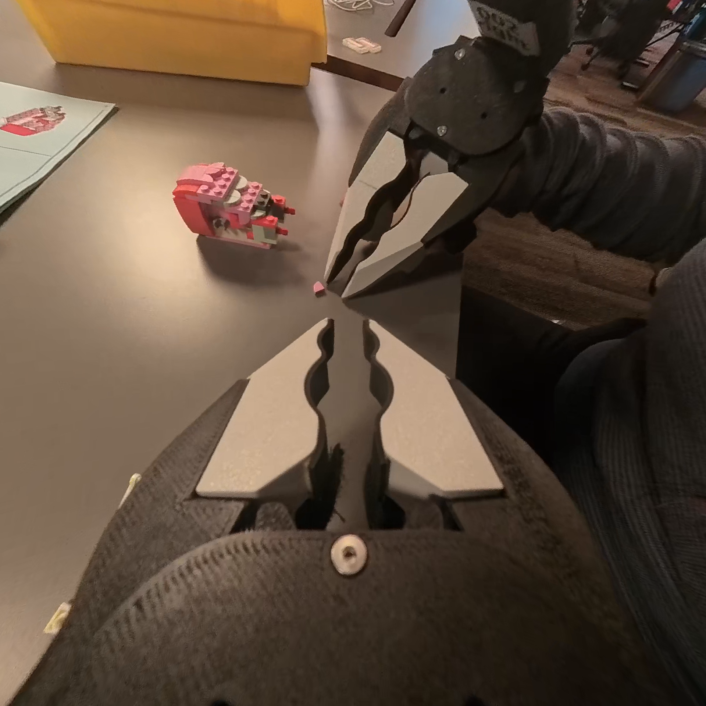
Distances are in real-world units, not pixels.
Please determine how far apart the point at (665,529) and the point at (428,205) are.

23.0 cm

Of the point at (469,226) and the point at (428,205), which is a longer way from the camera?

the point at (469,226)

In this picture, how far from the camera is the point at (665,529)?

16.6 cm

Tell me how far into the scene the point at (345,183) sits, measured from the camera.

28.9 cm

